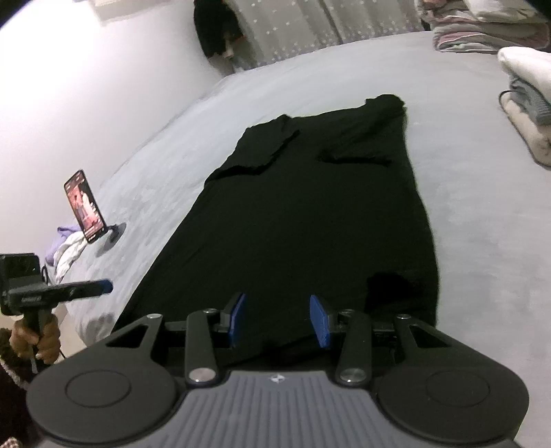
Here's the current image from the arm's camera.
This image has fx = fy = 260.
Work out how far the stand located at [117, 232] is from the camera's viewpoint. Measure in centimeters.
roughly 52.1 cm

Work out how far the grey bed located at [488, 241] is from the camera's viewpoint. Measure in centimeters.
roughly 15.9 cm

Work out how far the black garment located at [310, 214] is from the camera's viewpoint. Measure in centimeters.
roughly 27.3 cm

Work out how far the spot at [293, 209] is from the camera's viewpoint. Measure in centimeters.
roughly 29.2 cm

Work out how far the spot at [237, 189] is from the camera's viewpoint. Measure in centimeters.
roughly 38.1 cm

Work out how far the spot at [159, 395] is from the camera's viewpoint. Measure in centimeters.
roughly 4.6 cm

